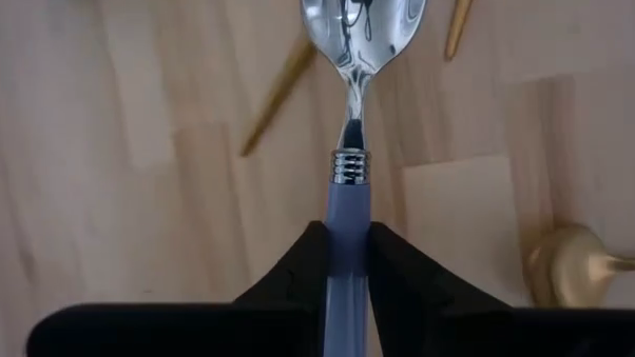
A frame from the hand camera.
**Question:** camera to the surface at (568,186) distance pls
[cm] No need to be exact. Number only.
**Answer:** 13

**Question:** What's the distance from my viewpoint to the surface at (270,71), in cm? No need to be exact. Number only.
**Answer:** 14

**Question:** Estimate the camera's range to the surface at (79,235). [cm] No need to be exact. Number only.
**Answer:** 16

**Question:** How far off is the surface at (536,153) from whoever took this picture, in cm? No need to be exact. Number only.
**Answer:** 13

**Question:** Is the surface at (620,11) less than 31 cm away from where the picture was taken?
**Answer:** yes

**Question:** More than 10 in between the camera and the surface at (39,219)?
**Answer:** no

